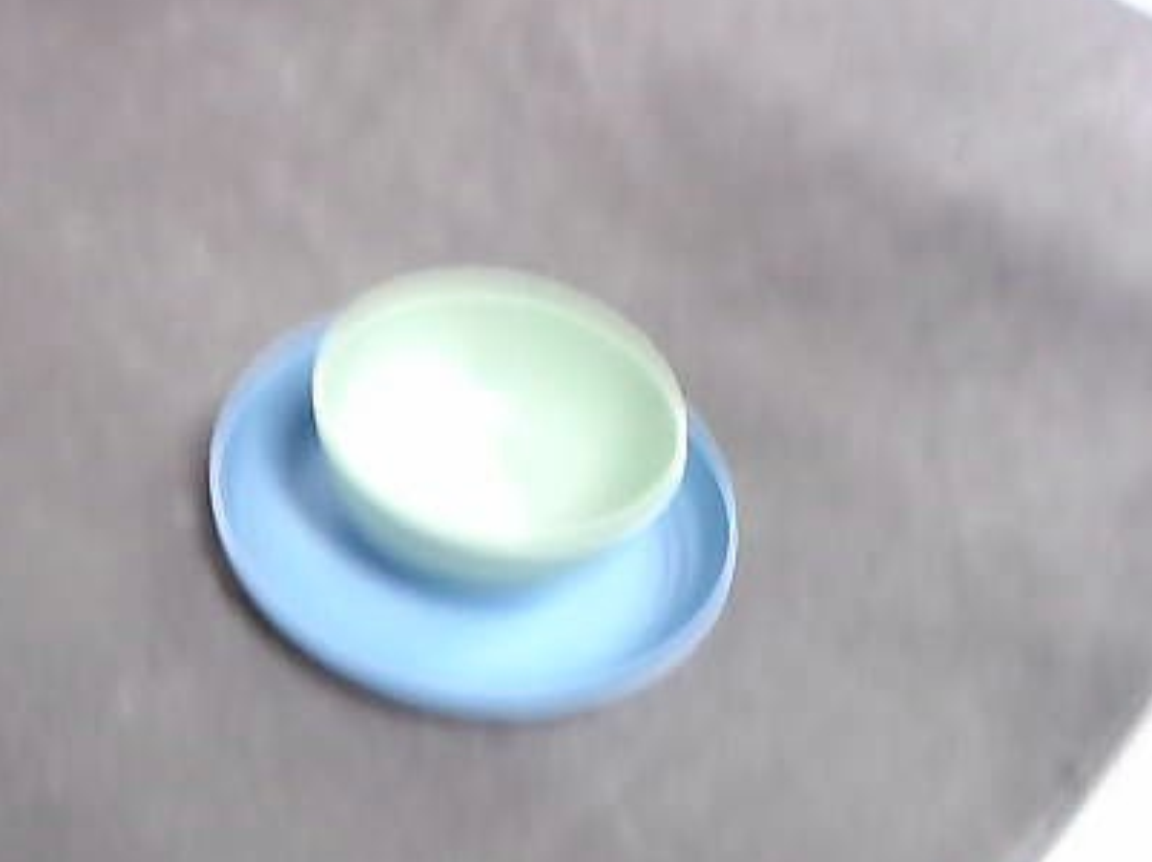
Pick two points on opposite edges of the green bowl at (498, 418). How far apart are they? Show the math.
True size ~ 13.6 cm
Edges: (317, 426), (685, 426)
Apparent size = 685 - 317 = 368 px
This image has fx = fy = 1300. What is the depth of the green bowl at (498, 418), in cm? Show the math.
Distance from the camera = focal length * true size / apparent size = 1300 * 13.6 / 368 = 48.0 cm
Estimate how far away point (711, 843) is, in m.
0.437
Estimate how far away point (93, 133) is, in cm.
63.9
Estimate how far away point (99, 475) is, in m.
0.505
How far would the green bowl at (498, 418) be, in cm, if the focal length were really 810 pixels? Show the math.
Distance from the camera = focal length * true size / apparent size = 810 * 13.6 / 368 = 29.9 cm
